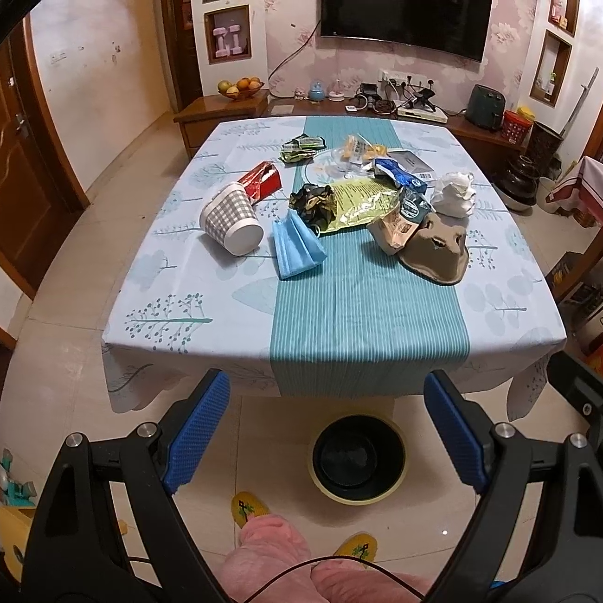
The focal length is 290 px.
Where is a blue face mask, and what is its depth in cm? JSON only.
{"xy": [296, 251], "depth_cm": 38.3}
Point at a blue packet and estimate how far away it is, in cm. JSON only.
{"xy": [398, 173], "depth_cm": 47.1}
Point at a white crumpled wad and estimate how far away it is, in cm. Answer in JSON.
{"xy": [454, 194], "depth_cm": 42.5}
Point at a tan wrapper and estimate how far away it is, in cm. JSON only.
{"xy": [394, 230], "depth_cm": 38.9}
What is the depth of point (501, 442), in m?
0.069
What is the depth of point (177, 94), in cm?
230.5
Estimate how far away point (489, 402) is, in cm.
92.2
